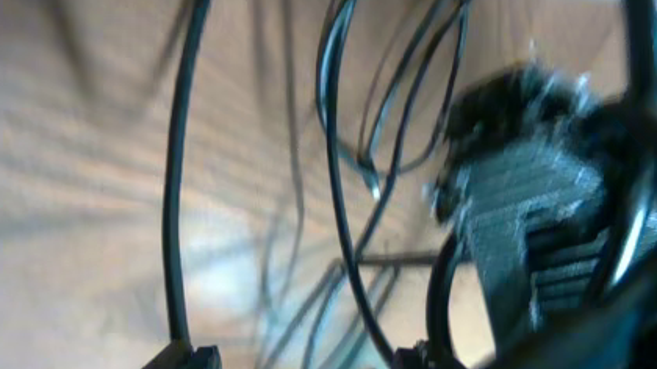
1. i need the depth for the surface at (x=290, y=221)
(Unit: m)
0.273 meters
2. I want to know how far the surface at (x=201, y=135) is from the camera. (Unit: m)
0.182 meters
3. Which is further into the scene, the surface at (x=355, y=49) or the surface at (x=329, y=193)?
the surface at (x=329, y=193)
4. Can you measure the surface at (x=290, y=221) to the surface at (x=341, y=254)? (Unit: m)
0.099 meters
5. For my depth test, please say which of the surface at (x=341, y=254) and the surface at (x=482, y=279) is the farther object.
the surface at (x=341, y=254)
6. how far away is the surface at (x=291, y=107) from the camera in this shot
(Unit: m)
0.221 meters
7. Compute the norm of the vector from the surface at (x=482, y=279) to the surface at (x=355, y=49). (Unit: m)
0.164 meters
